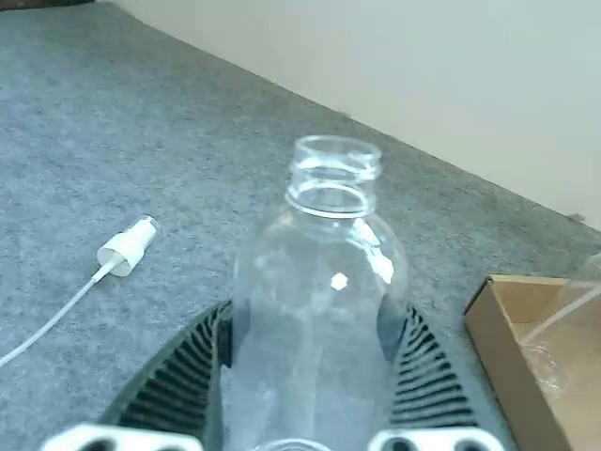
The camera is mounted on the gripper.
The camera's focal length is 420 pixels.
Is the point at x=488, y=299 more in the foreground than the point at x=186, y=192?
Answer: Yes
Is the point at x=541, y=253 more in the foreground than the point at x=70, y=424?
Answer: No
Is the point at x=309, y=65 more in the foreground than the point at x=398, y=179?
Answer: No
